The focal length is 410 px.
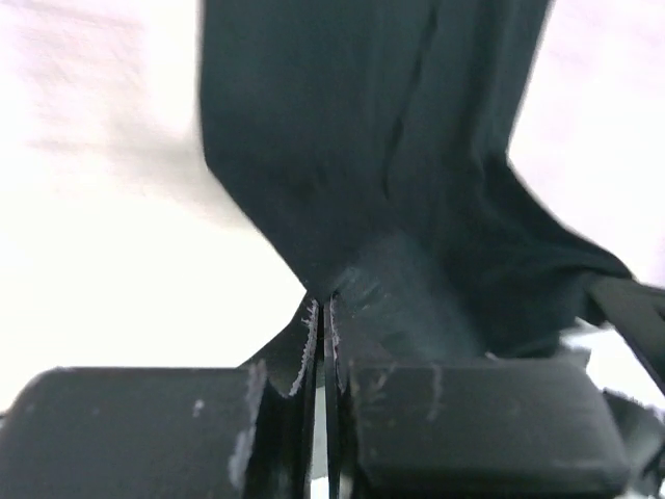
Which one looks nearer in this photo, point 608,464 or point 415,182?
point 608,464

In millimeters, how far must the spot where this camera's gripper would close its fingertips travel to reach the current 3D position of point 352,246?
154

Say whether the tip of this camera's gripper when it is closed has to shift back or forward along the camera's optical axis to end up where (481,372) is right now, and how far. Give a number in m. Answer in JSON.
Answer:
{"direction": "back", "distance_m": 0.115}

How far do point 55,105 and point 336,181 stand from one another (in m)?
0.170

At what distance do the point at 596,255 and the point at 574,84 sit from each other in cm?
19.2

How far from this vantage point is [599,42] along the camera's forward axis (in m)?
0.357

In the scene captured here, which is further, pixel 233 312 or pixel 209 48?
pixel 233 312

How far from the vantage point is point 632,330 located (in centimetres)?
22.2

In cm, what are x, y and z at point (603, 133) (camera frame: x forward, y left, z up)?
(39.9, -26.7, 11.7)

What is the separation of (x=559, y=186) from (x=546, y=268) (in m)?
0.174

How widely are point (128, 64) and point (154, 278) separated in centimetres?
12.4

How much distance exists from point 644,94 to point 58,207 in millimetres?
519

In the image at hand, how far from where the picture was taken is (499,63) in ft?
1.026

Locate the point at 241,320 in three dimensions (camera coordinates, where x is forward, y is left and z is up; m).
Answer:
(0.296, 0.067, -0.050)

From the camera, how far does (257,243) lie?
0.282 metres

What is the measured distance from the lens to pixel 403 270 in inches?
12.31

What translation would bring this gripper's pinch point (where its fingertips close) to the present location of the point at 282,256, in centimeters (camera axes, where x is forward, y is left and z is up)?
(12.5, 3.1, 1.5)

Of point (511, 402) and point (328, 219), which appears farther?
point (328, 219)

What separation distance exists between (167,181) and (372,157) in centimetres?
14.2

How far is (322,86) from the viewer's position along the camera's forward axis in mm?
264

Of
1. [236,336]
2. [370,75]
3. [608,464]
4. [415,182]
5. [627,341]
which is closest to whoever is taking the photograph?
[608,464]

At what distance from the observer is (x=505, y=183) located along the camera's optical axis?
33.5 centimetres

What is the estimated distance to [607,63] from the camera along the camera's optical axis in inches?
14.61

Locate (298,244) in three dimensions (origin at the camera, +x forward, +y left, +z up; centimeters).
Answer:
(28.0, 2.4, 0.5)

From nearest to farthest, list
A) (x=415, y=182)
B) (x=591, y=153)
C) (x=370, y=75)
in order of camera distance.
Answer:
(x=370, y=75), (x=415, y=182), (x=591, y=153)

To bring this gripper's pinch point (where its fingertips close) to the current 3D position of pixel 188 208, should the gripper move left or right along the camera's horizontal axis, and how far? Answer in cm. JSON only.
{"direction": "left", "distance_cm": 8.7}

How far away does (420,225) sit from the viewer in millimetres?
328
